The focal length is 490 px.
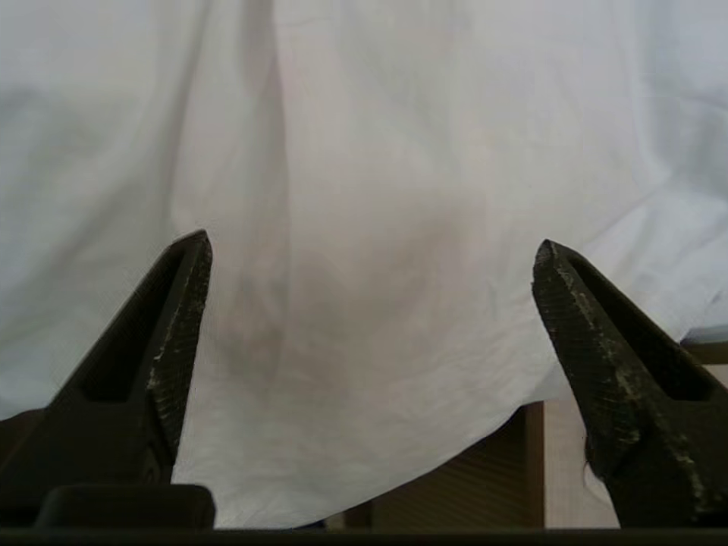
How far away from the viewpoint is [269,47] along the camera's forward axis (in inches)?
5.27

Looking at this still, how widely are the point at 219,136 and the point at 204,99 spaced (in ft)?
0.033

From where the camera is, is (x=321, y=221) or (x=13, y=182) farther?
(x=321, y=221)

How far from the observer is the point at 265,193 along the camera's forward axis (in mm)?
144

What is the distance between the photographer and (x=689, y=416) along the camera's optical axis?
76 millimetres

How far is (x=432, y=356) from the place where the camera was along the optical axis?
0.665 feet

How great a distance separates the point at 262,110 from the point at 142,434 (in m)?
0.096

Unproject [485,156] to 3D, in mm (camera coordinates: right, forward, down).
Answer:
(43, 179, -42)

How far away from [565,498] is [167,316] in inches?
16.90

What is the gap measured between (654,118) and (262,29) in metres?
0.164

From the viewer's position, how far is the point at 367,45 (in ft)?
0.481

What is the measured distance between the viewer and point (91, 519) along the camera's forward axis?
5.5 cm

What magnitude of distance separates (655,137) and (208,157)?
18.1 centimetres

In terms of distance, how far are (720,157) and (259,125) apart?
0.223m

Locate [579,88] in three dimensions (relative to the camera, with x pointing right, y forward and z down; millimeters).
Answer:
(81, 189, -70)

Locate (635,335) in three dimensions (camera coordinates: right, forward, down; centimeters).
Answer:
(5.1, 9.5, 1.2)

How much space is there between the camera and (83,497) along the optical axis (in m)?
0.057

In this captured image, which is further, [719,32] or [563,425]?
[563,425]

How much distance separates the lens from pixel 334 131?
148mm

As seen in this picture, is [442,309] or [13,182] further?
[442,309]

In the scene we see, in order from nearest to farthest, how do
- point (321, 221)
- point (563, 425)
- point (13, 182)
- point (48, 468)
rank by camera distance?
point (48, 468) < point (13, 182) < point (321, 221) < point (563, 425)

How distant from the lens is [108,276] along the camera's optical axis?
0.441 ft

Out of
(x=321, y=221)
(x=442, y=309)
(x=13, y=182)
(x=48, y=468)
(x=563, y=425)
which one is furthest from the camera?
(x=563, y=425)
